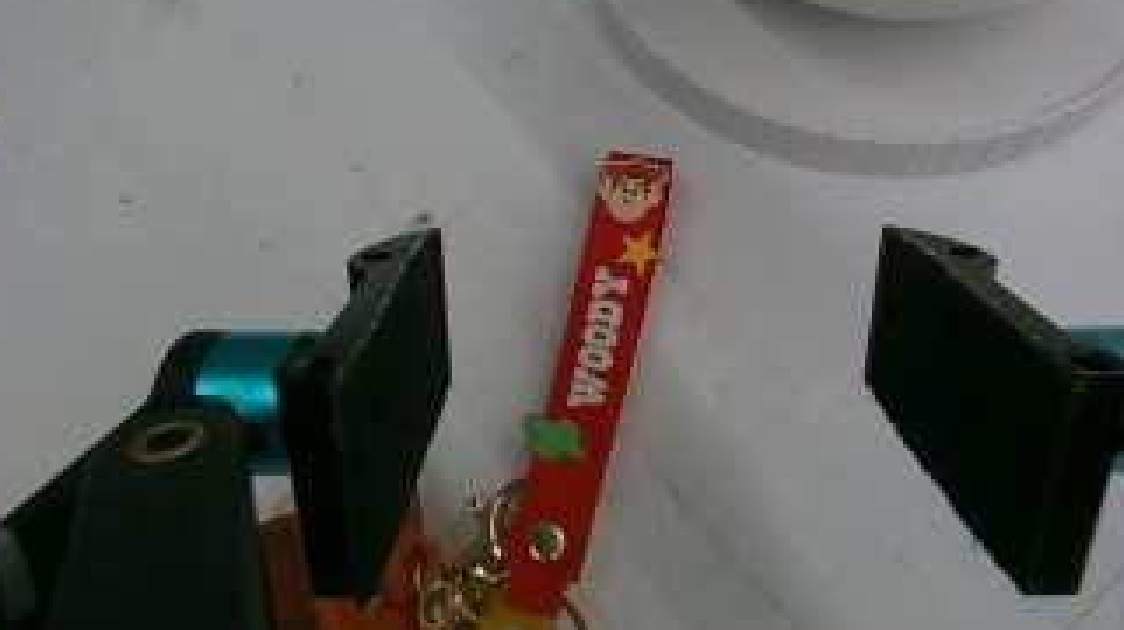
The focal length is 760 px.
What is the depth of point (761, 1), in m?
0.20
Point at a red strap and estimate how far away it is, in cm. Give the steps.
Position in the image: (572, 435)
Endpoints: (525, 606), (640, 159)
Size in pixels = sqrt((640 - 525)**2 + (606 - 159)**2) = 462 px
Real size ~ 10.4 cm
Depth = focal length * real size / size in pixels = 760 * 10.4 / 462 = 17.1 cm
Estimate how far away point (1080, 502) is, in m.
0.07
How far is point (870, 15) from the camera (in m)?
0.18
